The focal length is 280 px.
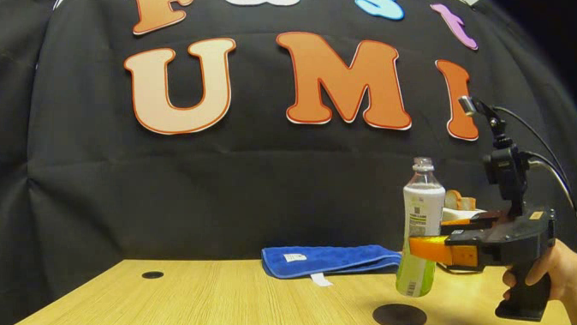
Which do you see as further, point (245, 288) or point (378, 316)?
point (245, 288)

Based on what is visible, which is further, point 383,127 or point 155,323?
point 383,127

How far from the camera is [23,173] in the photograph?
0.508 m

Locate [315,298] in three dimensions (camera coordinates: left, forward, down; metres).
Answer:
(-0.073, 0.491, 0.298)

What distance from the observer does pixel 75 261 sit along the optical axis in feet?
1.985

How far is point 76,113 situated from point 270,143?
1.960 feet

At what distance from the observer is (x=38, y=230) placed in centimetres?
53.2

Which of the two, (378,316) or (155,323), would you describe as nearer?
(155,323)

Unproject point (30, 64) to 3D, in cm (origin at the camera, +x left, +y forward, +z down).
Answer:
(73.8, 54.0, -43.8)

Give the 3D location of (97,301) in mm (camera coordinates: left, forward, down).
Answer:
(363, 372, 304)

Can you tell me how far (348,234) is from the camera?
76.8 centimetres

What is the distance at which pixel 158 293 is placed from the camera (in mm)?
467

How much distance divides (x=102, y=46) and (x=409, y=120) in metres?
0.986

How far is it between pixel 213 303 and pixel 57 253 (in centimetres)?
57.2

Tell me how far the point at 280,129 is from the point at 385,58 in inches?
17.25

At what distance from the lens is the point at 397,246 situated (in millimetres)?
767

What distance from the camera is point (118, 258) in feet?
2.311

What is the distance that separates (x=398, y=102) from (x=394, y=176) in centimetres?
24.0

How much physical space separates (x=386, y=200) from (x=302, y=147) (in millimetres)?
293

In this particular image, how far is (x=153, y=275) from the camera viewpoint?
0.587 metres

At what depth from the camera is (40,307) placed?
434 mm

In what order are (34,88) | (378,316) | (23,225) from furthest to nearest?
(34,88), (23,225), (378,316)

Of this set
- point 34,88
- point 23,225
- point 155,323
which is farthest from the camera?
point 34,88
